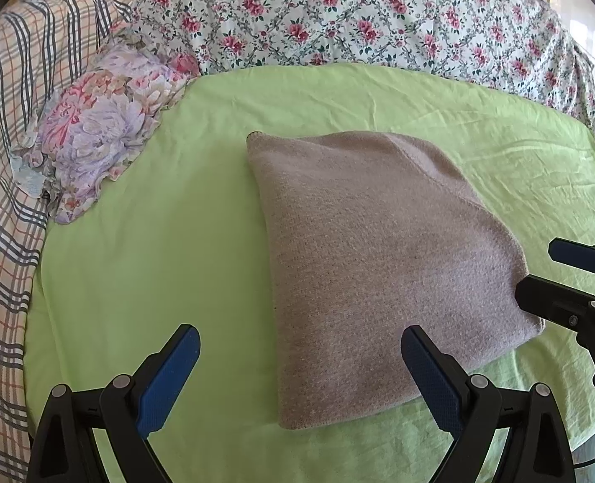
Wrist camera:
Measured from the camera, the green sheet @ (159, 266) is 0.239 m away.
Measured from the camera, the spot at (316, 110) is 0.399 m away.
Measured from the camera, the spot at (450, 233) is 0.183 m away.
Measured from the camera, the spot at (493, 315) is 0.155 m away.
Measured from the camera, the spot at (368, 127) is 0.377 m away.
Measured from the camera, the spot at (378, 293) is 0.160 m away.
